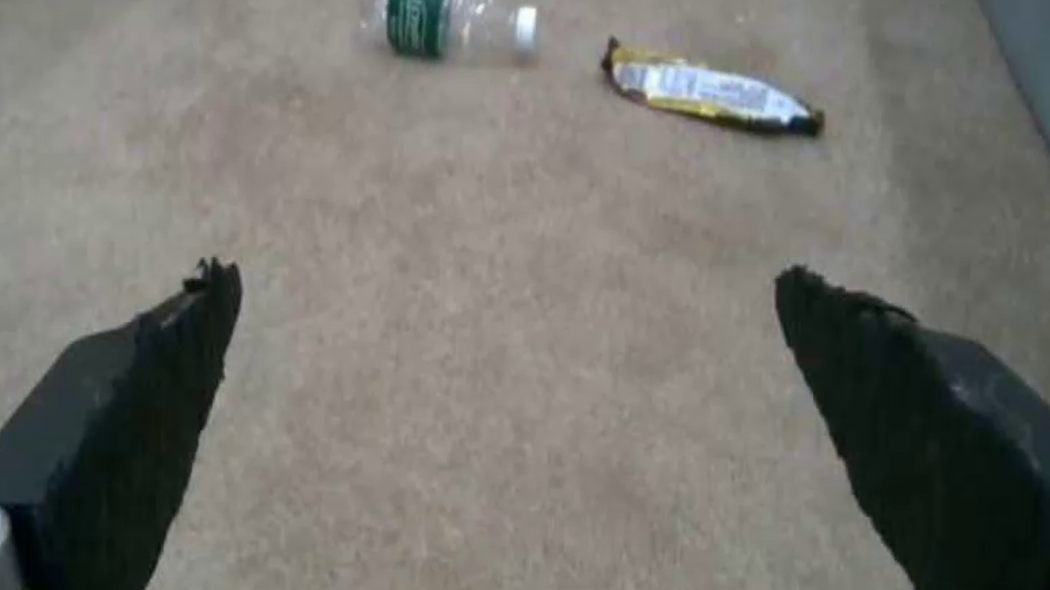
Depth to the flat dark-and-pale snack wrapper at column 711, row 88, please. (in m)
0.604 m
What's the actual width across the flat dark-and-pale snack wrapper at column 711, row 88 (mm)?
49 mm
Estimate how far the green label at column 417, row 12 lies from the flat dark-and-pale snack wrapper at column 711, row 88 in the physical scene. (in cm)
28.2 cm
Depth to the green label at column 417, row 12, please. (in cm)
64.3 cm
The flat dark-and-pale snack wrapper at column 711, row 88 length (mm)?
199 mm
